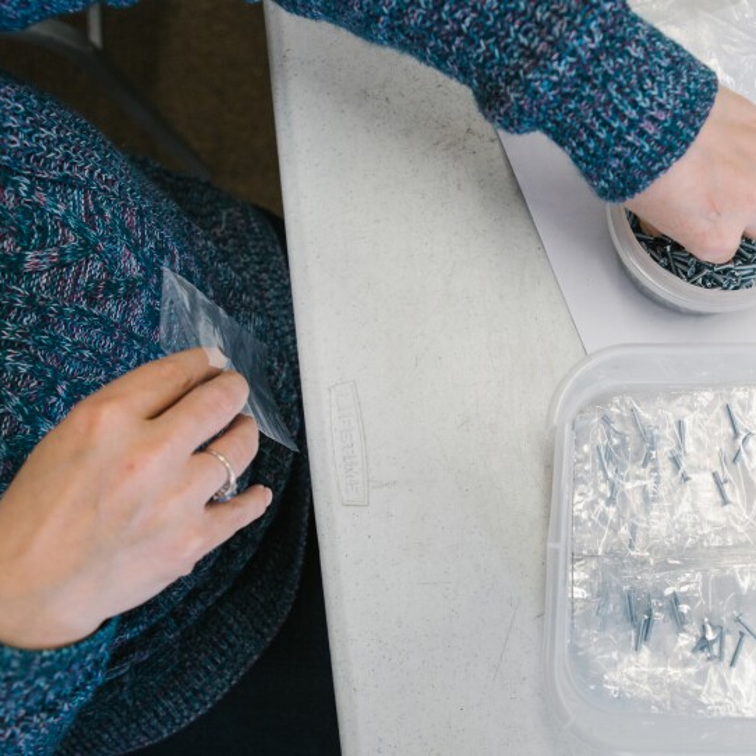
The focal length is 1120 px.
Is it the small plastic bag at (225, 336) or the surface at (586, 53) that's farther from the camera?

The small plastic bag at (225, 336), it's more distant.

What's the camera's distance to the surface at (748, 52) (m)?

Roughly 0.60 m from the viewpoint.

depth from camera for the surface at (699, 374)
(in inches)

It's about 23 in away.

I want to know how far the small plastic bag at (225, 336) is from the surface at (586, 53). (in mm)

Somewhere around 238 mm.

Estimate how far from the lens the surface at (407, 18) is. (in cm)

Close to 52 cm.

